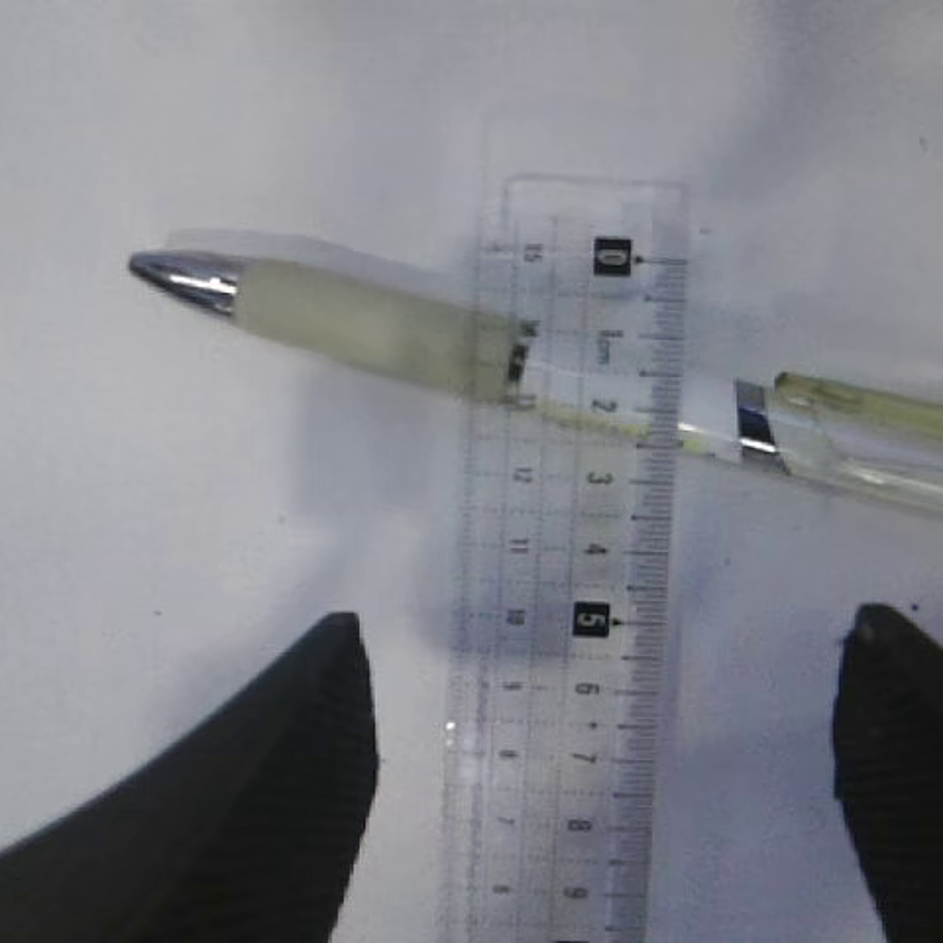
Relative to the gripper, is the pen at x=372, y=334 on the left? Return a boolean.
true
What distance along the pointing axis separates the jaws from the pen at x=372, y=334? No need to be exact. Don't use digits.
three centimetres
Which direction, up or down in its own view, must the hand go to point right at the pen at x=372, y=334?
up
